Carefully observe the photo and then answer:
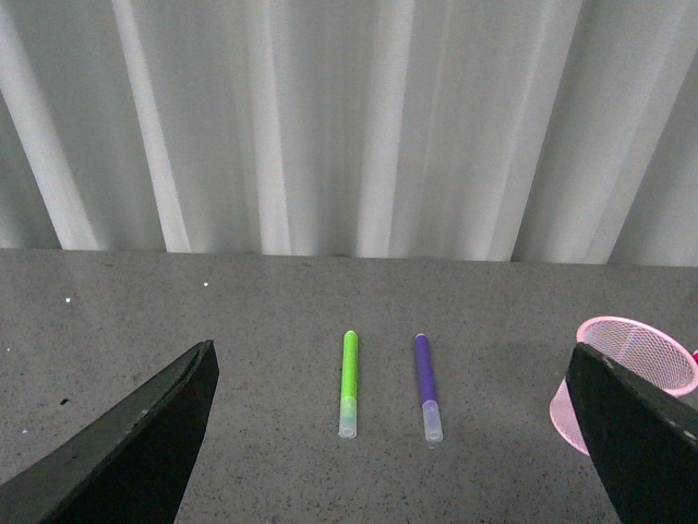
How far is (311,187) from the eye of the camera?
0.612m

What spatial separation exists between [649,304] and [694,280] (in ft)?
0.424

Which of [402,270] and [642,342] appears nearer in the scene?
[642,342]

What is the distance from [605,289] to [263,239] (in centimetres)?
50.6

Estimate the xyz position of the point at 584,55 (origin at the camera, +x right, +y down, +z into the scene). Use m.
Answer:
(0.297, -0.269, 0.546)

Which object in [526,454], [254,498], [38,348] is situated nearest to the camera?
[254,498]

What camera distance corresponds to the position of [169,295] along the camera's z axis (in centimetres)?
56.8

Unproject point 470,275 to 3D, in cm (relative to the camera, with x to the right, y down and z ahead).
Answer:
(17.8, 1.1, 63.8)

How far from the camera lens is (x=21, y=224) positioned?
2.197 ft

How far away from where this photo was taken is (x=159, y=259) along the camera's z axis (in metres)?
0.645

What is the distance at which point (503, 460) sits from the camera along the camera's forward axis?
14.96 inches

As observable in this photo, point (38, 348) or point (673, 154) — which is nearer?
point (38, 348)

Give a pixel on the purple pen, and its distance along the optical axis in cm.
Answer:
(425,386), 43.6 cm

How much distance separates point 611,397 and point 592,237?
0.656 m

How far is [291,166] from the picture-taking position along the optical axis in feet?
1.906

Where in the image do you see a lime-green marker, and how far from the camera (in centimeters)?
(349, 382), 43.6 centimeters

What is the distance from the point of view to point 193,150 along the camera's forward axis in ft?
1.921

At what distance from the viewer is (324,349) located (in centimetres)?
49.0

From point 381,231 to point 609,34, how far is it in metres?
0.372
